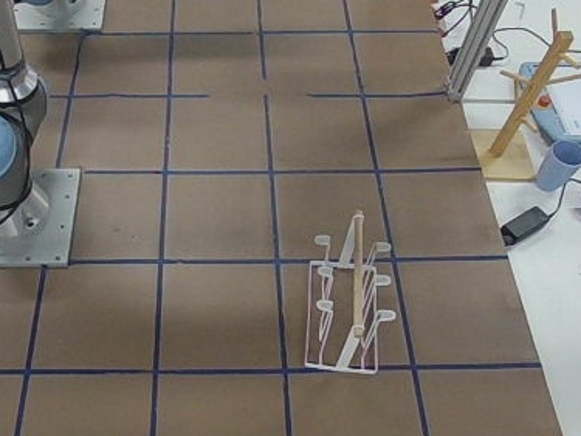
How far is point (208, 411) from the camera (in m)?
1.03
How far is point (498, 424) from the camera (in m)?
1.01
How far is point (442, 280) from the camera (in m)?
1.16
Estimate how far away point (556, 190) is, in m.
1.36
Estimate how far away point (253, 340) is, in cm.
109.3
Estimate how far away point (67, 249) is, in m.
1.19
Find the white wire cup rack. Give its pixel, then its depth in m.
(340, 321), 1.105 m
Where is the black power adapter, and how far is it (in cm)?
(535, 218), 130.1 cm
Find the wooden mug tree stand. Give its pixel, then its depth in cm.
(508, 149), 139.7 cm
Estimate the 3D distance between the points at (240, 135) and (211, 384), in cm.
61.9
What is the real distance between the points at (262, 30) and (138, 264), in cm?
79.9
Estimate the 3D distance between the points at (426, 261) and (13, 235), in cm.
85.4
